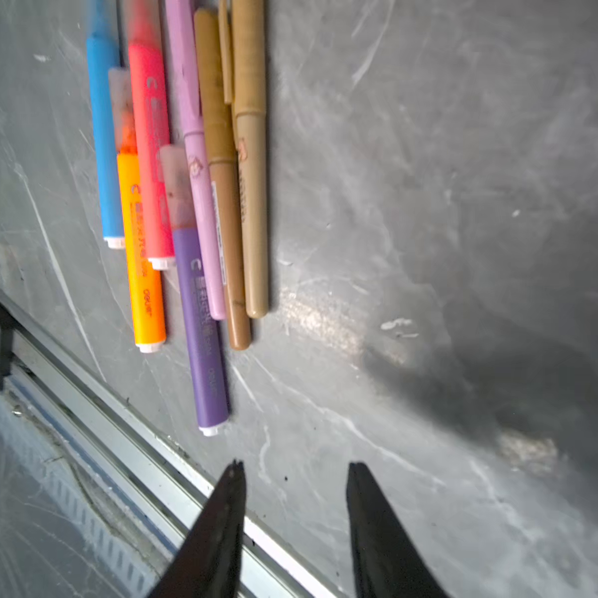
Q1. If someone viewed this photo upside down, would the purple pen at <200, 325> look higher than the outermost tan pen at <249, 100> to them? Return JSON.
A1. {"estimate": "yes"}

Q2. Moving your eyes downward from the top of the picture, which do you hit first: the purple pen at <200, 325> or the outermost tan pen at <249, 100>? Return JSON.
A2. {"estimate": "the outermost tan pen"}

